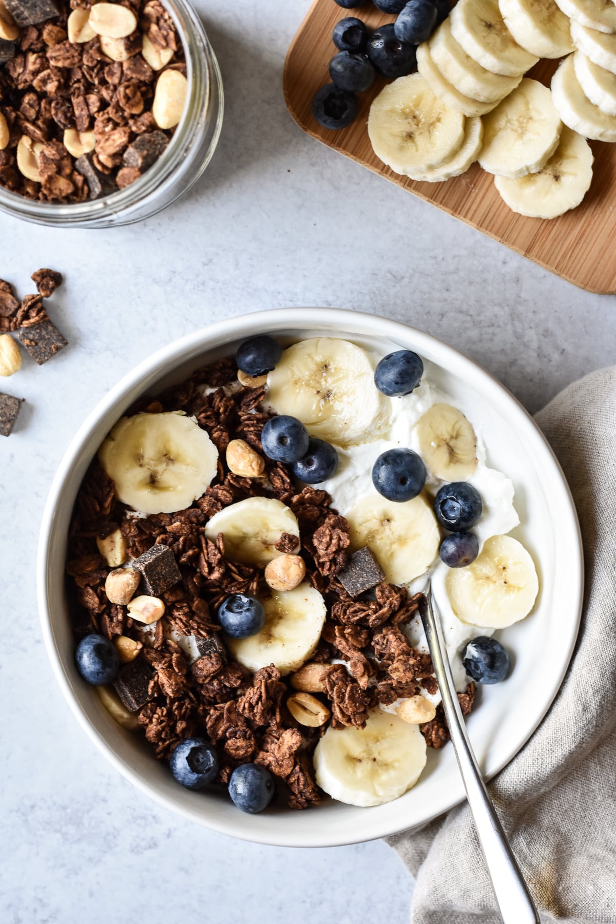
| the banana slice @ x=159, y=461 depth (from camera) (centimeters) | 30.3 |
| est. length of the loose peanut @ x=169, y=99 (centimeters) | 1.7 |
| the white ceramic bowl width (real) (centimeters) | 15.4 |
